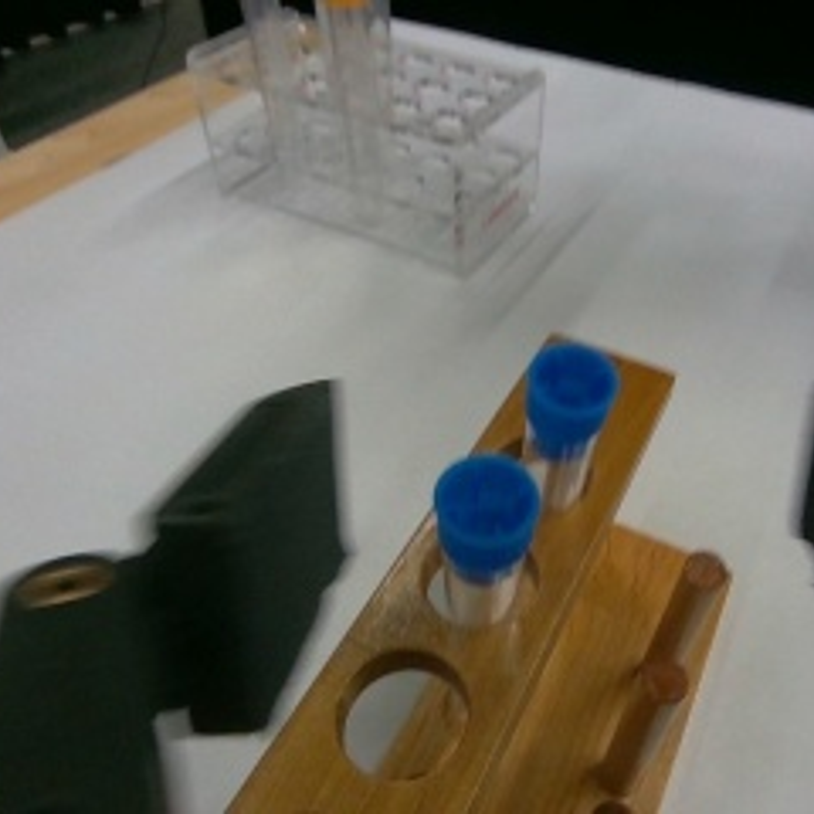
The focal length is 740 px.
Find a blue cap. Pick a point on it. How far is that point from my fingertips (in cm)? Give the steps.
Where the fingertips would meet: pixel (568, 457), depth ≈ 11.4 cm
Blue cap: pixel (486, 496), depth ≈ 11.0 cm
Ahead = object depth − fingertip depth = 11.0 − 11.4 = -0.4 cm
Right of the fingertips ≈ -1.2 cm
Down from the fingertips ≈ 0.6 cm
Total distance = √(ahead² + right² + down²) = √((-0.4)² + (-1.2)² + 0.6²) = 1.4 cm
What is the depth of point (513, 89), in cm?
33.4
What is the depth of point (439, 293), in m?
0.347
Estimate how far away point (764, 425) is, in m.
0.294
